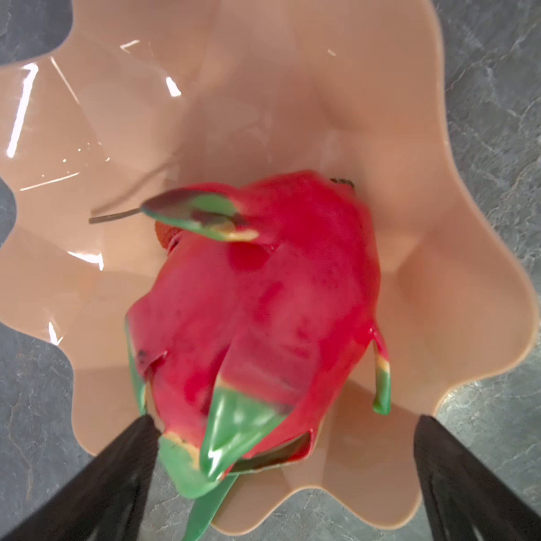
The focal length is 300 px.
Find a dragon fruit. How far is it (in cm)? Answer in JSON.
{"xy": [254, 304], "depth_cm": 9.3}
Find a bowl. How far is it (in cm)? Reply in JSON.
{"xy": [456, 235], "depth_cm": 10.6}
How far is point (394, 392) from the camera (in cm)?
13.7
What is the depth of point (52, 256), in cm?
18.0
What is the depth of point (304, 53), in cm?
11.5
